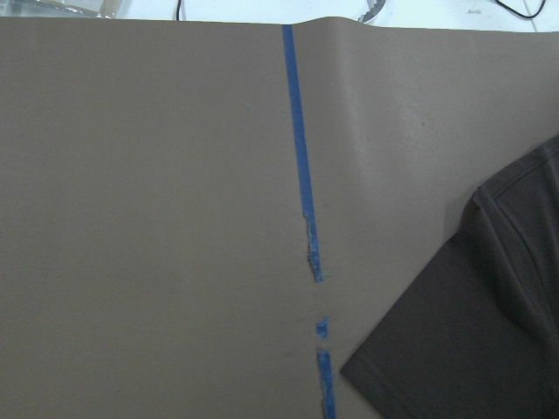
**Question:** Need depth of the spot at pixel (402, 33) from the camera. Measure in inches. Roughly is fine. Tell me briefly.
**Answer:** The spot at pixel (402, 33) sits 17 inches from the camera.

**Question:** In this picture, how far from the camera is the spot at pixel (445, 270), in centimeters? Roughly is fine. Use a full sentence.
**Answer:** Measured from the camera, the spot at pixel (445, 270) is 34 centimeters away.

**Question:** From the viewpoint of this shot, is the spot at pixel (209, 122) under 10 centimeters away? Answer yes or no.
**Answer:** no

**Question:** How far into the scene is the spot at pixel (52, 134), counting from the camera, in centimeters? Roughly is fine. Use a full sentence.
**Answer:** Seen from the camera, the spot at pixel (52, 134) lies at a depth of 33 centimeters.

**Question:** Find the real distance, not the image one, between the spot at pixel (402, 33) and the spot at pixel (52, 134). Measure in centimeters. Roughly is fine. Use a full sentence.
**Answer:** Measured point to point, the spot at pixel (402, 33) and the spot at pixel (52, 134) are 35 centimeters apart.

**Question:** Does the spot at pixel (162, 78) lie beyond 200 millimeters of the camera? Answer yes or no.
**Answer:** yes

